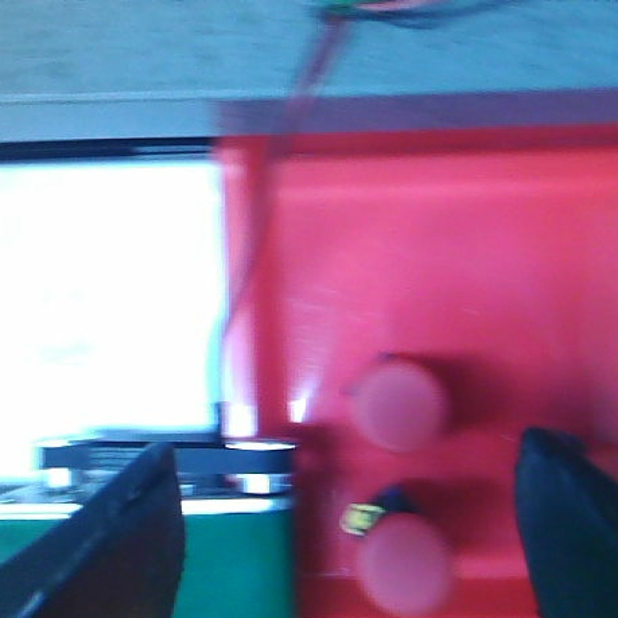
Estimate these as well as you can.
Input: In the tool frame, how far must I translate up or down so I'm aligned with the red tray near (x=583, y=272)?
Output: Down: 0.030 m.
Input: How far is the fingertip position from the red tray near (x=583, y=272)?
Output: ~0.254 m.
